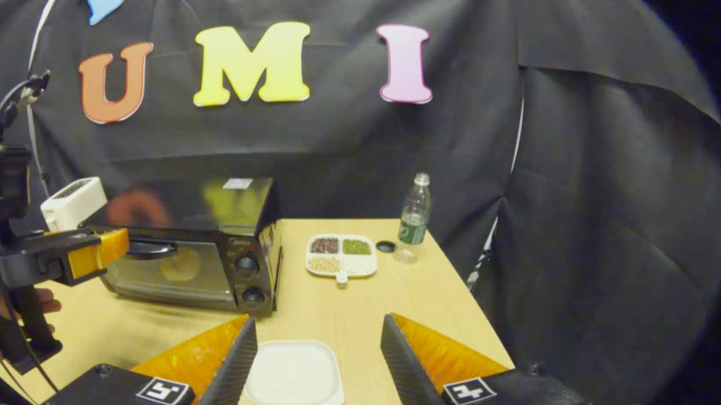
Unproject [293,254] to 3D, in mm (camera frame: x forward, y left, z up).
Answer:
(605, 149, -134)

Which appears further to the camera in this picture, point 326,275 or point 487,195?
point 487,195

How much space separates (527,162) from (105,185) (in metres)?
1.461

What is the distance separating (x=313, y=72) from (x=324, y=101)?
0.108 m

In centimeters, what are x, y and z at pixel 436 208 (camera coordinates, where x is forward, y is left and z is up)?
(96.4, -27.0, -2.3)

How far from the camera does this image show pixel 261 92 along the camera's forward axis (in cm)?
73.5

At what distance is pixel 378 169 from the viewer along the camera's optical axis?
2.879 ft

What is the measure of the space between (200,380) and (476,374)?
104 mm

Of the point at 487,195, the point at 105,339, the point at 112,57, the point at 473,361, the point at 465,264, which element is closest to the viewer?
the point at 473,361

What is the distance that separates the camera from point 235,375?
0.089m

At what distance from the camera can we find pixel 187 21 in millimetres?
568

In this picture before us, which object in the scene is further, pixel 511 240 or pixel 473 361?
pixel 511 240

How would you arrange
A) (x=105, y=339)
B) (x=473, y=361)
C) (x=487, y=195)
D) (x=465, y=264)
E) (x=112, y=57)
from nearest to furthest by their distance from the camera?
(x=473, y=361) → (x=105, y=339) → (x=112, y=57) → (x=487, y=195) → (x=465, y=264)

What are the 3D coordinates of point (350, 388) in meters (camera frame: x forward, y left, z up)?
(0.312, 0.003, -0.295)

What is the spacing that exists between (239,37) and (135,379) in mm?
921

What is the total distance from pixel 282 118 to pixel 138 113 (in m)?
0.488

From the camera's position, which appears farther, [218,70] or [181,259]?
[218,70]

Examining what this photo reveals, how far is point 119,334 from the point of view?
296 mm

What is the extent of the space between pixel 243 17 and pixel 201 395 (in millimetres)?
964

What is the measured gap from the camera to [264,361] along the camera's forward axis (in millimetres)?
339

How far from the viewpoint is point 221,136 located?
75.0 cm

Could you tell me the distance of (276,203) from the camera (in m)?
0.558

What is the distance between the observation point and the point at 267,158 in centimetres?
80.3
